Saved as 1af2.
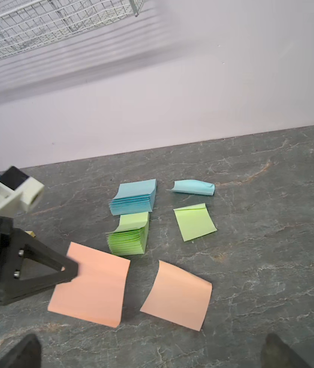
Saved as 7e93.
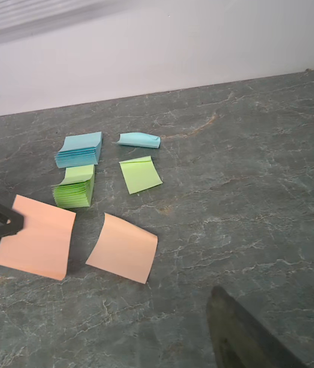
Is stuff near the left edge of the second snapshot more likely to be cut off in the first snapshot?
no
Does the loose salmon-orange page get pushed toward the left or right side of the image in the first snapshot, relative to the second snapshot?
right
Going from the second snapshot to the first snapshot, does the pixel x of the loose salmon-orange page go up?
yes
